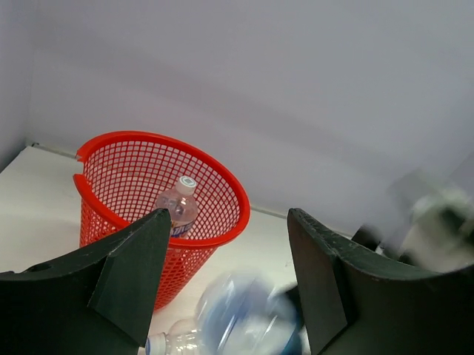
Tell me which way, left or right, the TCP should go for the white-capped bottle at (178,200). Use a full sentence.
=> To bring the tool in line with the white-capped bottle at (178,200), nudge it left.
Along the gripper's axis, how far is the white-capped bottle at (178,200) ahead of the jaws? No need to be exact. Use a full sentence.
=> Ignoring sideways offset, the white-capped bottle at (178,200) is ahead of the fingertips along the gripper's axis by 189 millimetres.
